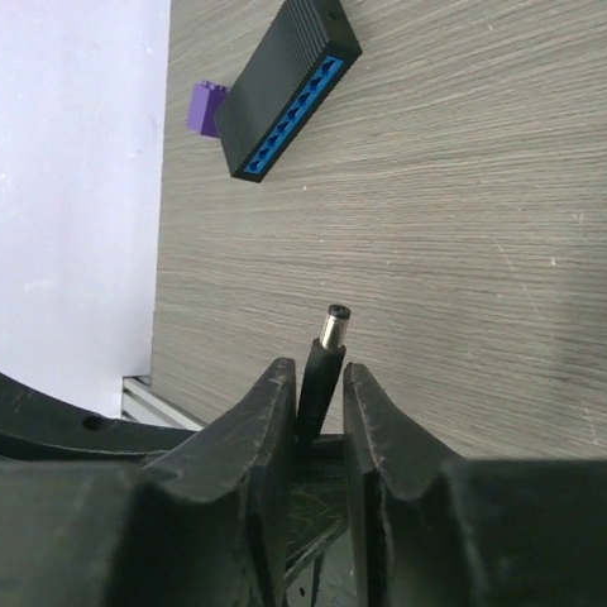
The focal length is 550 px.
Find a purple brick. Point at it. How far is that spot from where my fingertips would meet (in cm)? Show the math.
Where the fingertips would meet: pixel (318, 376), depth ≈ 14.9 cm
Purple brick: pixel (208, 95), depth ≈ 45.4 cm
Ahead = object depth − fingertip depth = 45.4 − 14.9 = 30.5 cm
Right of the fingertips ≈ -9.8 cm
Down from the fingertips ≈ -19.7 cm
Total distance = √(ahead² + right² + down²) = √(30.5² + (-9.8)² + (-19.7)²) = 37.6 cm
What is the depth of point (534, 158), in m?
0.262
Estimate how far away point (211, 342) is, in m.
0.514
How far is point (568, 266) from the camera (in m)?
0.249
